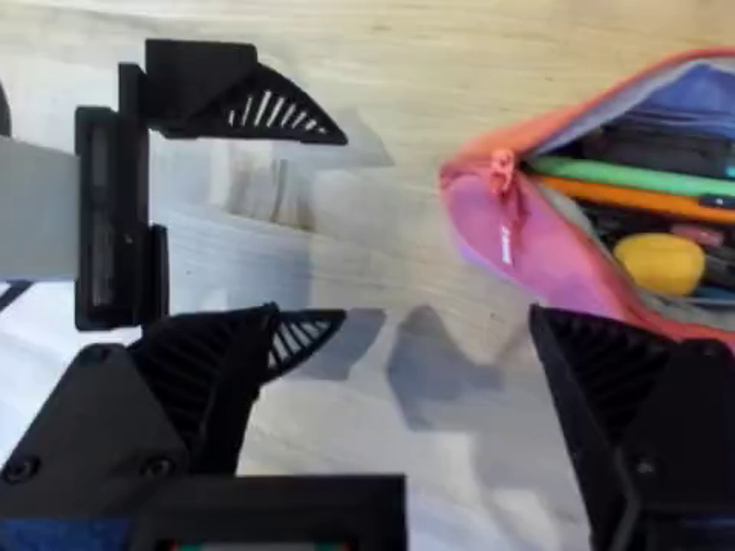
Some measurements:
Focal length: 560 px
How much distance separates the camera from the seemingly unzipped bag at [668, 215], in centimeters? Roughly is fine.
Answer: 27 cm, roughly.
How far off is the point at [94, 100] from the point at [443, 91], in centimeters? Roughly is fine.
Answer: It's about 30 cm.
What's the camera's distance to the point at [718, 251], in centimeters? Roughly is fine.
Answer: Roughly 27 cm.
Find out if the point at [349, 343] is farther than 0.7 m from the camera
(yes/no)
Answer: no
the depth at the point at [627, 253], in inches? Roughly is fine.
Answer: It's roughly 11 in from the lens.
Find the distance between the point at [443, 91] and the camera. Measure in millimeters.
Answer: The camera is 359 mm from the point at [443, 91].
